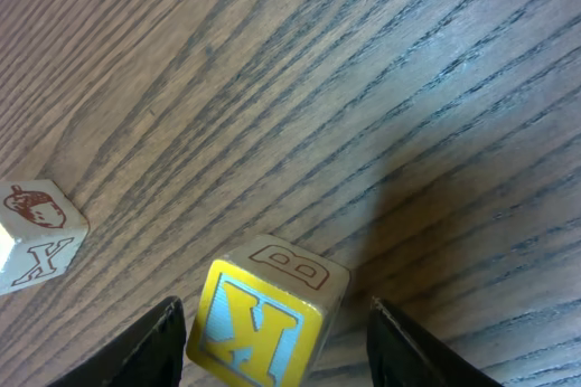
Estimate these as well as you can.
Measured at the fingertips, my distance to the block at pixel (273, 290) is 15 millimeters.
